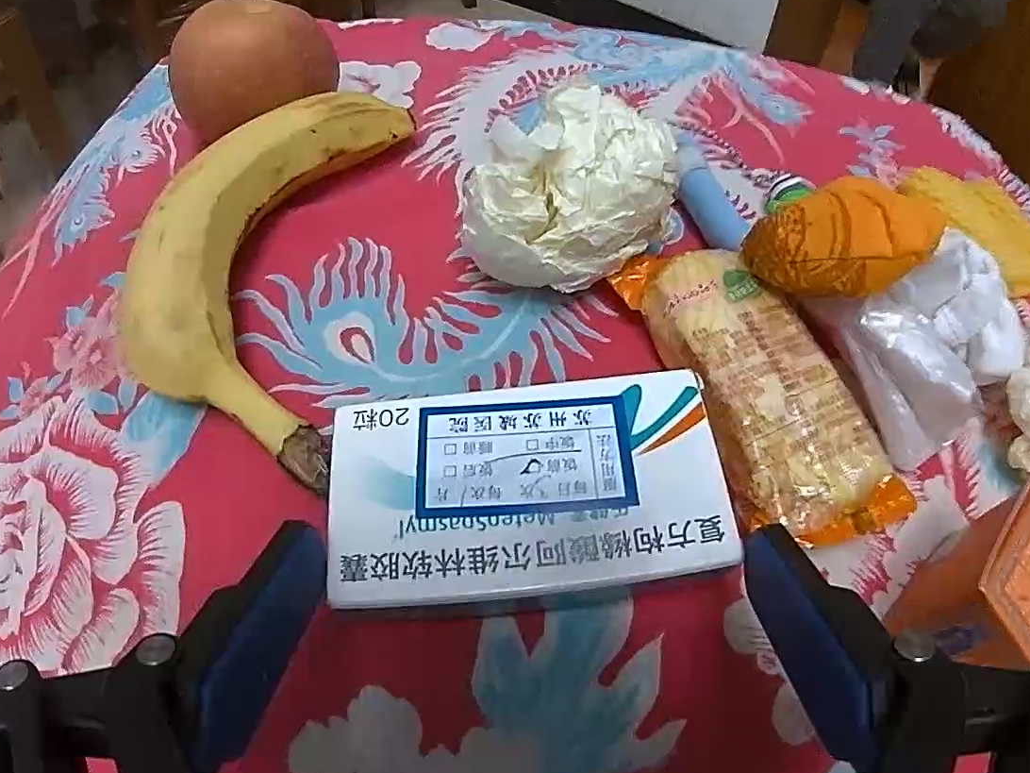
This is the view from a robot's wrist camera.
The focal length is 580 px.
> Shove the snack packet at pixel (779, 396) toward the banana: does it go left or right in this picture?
Left.
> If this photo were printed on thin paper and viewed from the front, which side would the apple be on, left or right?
Left.
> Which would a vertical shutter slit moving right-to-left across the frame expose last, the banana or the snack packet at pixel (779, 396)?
The banana.
